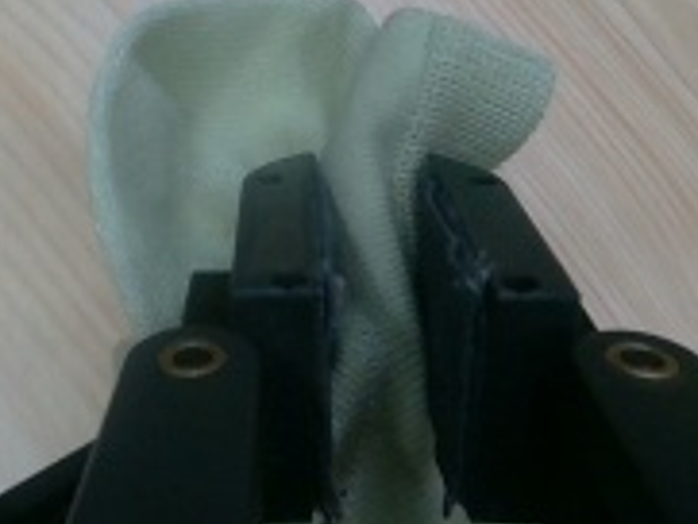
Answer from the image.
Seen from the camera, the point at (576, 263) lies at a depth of 20 cm.
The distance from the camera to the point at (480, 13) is 21 cm.
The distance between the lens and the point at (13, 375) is 17 cm.
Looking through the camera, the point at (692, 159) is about 21 cm away.
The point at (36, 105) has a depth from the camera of 18 cm.
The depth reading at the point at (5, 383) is 17 cm.
